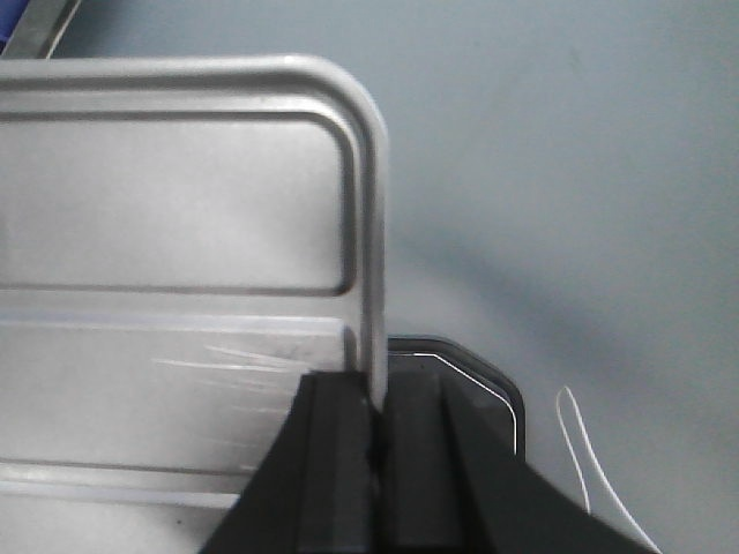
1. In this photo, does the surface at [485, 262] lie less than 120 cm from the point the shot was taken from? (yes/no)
yes
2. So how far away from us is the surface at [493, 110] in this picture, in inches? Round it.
It's 37 in away.
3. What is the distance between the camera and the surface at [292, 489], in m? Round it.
0.08 m from the camera.
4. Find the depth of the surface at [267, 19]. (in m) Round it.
Roughly 1.03 m from the viewpoint.
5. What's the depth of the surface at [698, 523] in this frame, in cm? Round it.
The camera is 105 cm from the surface at [698, 523].
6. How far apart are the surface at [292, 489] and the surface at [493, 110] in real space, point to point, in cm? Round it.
Approximately 93 cm.
